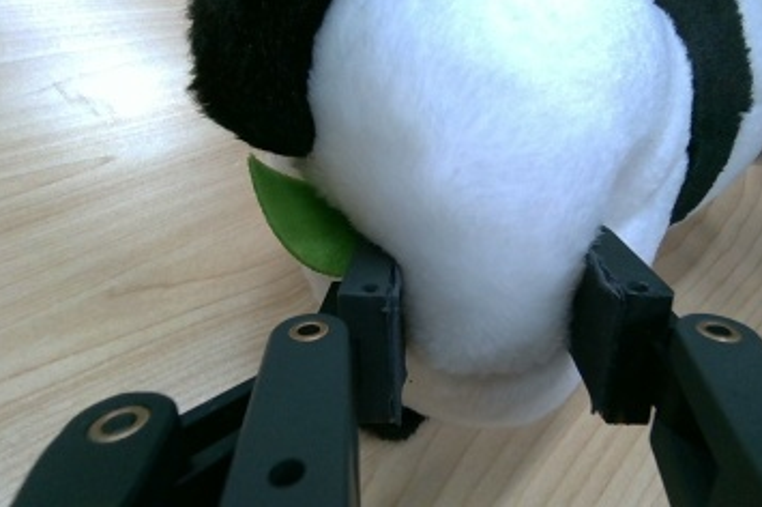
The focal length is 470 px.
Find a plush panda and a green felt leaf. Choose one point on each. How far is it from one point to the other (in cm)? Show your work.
Plush panda: at (496, 119), depth ≈ 8.7 cm
Green felt leaf: at (314, 230), depth ≈ 9.7 cm
Difference across the image ≈ 4.2 cm
Depth difference = 9.7 − 8.7 = 1.0 cm
Straight-line distance = √(difference across the image² + depth difference²) = √(4.2² + 1.0²) = 4.3 cm
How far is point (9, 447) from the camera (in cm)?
11.8
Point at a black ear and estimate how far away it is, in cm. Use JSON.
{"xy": [254, 29], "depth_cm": 8.9}
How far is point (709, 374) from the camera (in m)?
0.061
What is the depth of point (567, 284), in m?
0.089
